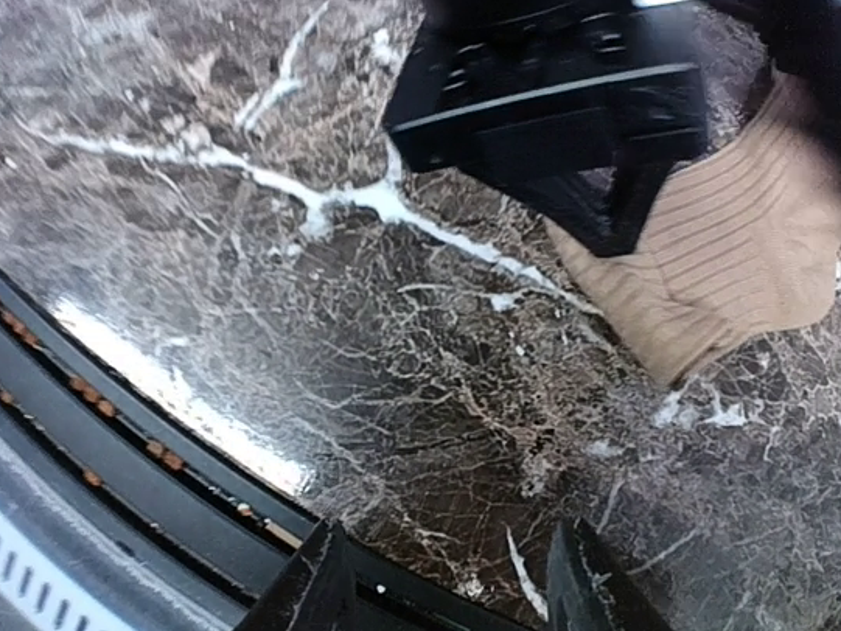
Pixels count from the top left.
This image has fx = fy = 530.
the tan ribbed sock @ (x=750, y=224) side relative to gripper (left/right): right
the tan ribbed sock approach-axis distance ahead of gripper: 5 inches
